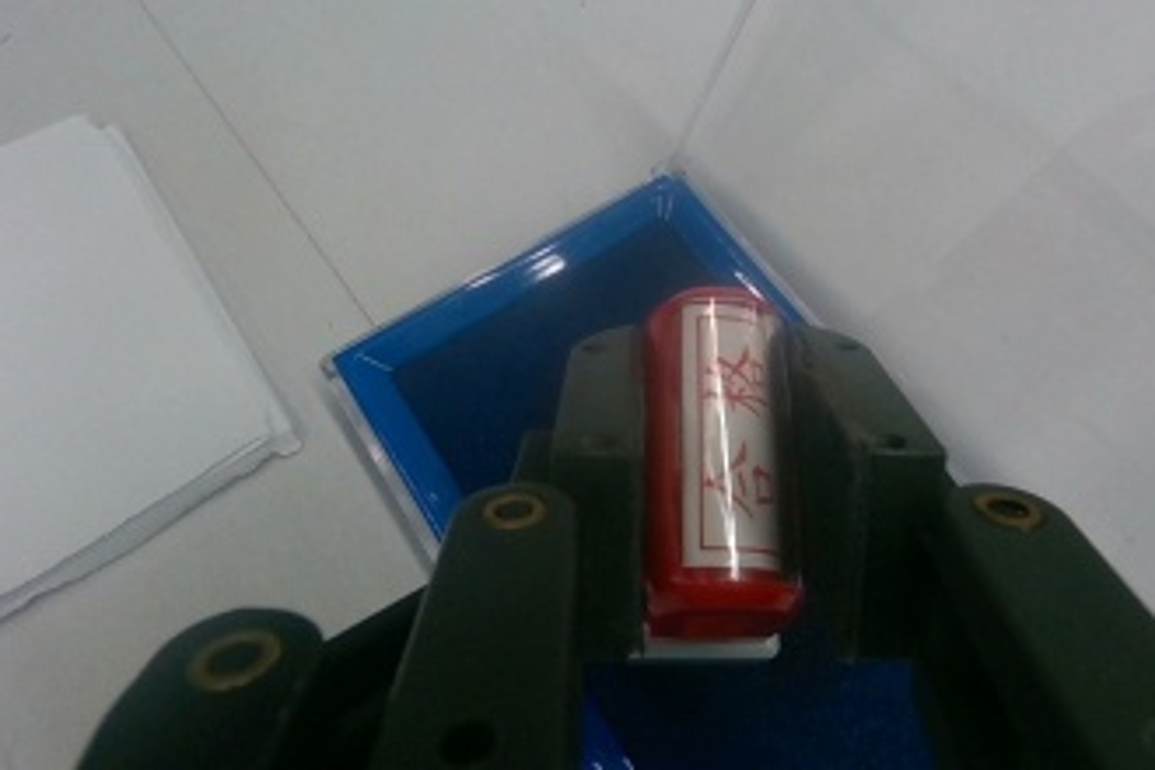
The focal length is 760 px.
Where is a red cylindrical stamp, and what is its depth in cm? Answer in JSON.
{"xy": [722, 582], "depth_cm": 8.9}
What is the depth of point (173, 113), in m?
0.19
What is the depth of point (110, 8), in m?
0.21
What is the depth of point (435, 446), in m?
0.14
